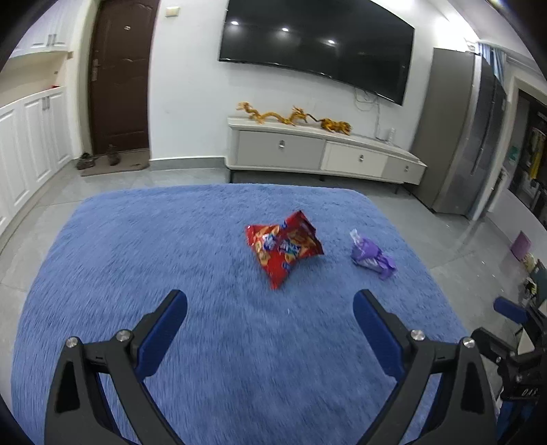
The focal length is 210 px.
1. Say the depth of the spot at pixel (110,189). Use metres. Answer in JSON.
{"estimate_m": 1.181}
2. depth of the spot at pixel (227,347)
Use metres. Answer in JSON.
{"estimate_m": 0.159}
3. The spot at pixel (310,310) is how far from the spot at pixel (110,189) (metres)? Answer in JSON.
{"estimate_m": 1.599}
